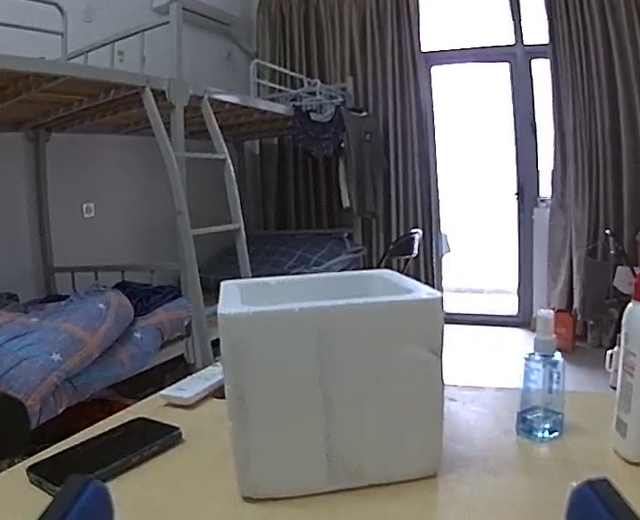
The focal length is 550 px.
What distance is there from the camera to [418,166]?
12.493 feet

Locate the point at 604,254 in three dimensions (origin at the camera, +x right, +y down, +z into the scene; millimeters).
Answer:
(1771, -70, 3111)

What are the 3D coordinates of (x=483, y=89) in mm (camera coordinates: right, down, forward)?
(1165, -1259, 3727)

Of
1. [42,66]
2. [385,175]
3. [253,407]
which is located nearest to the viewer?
[253,407]

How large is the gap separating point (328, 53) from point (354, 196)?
1.197 m

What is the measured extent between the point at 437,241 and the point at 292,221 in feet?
3.708

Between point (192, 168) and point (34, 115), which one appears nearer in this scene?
point (34, 115)

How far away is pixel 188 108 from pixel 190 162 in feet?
3.919

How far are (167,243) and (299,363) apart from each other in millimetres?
3229

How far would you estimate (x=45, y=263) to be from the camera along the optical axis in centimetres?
257.5

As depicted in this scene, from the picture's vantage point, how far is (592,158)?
10.643ft

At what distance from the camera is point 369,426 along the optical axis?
1.373 feet

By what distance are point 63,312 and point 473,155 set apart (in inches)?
120.96

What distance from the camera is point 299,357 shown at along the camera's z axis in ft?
1.319

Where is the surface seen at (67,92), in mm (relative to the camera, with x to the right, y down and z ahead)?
(-965, -664, 1889)

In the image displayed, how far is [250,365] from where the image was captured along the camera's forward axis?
0.396 metres

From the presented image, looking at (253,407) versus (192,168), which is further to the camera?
(192,168)

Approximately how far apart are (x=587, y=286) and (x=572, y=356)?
1.536 ft

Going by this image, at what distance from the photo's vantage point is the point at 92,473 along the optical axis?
1.462 feet

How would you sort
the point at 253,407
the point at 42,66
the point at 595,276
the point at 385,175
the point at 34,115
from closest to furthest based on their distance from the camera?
the point at 253,407 → the point at 42,66 → the point at 34,115 → the point at 595,276 → the point at 385,175

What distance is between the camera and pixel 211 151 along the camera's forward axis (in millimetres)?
3968

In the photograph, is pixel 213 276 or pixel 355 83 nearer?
pixel 213 276

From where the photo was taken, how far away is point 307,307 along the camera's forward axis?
40.1 centimetres
